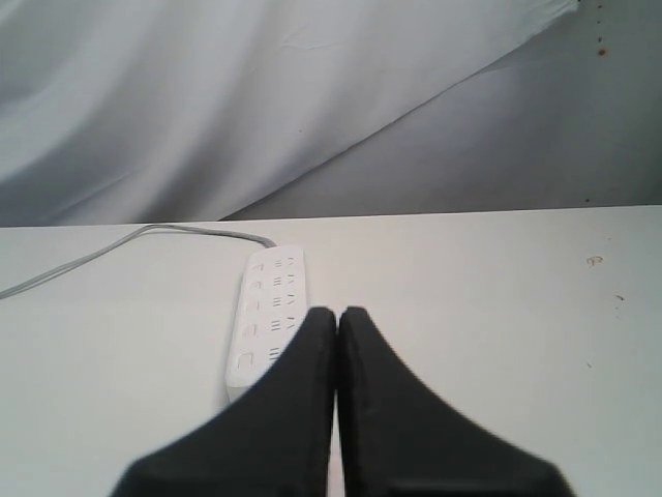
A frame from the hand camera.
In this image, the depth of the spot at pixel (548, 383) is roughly 39.7 centimeters.
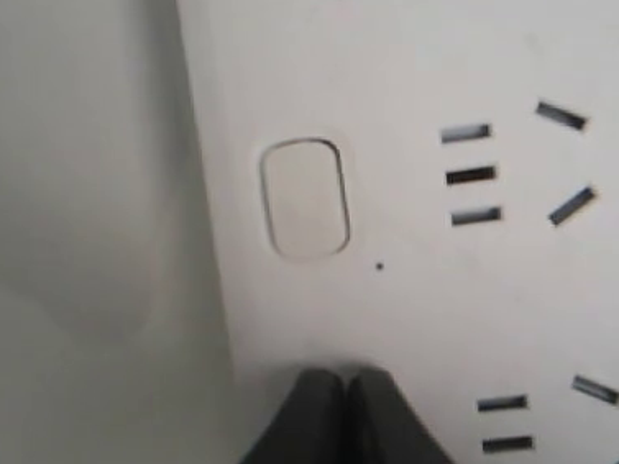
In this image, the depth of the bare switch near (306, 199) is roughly 12.2 centimeters.
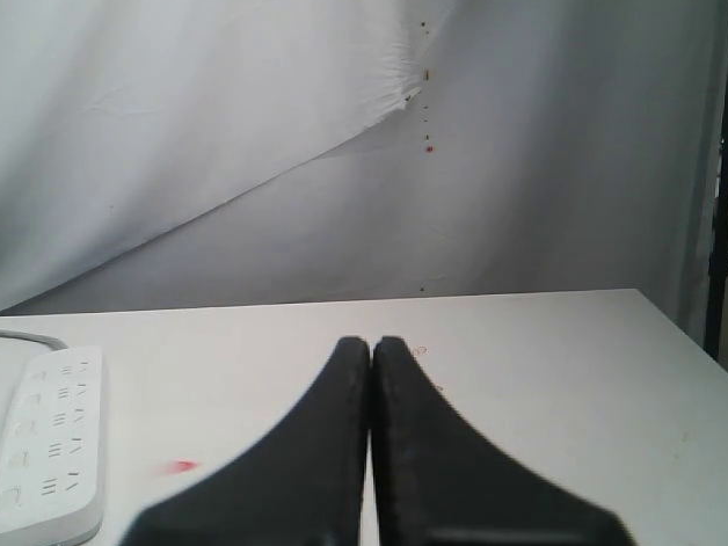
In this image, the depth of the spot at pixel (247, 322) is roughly 68.6 centimeters.
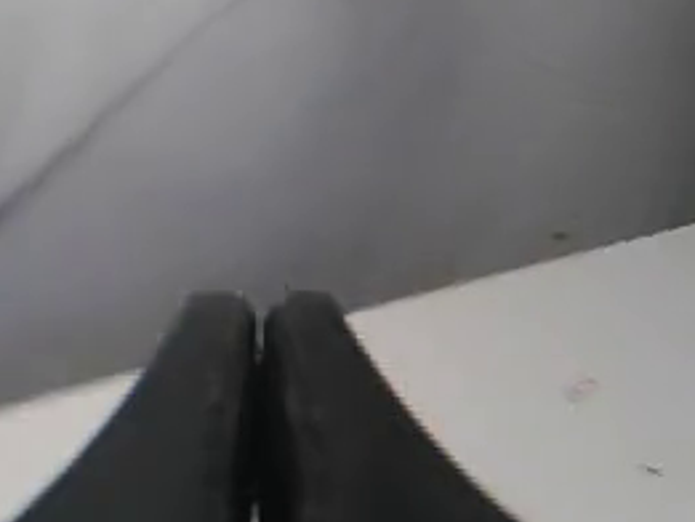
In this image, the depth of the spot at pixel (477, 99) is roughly 99.0 centimeters.
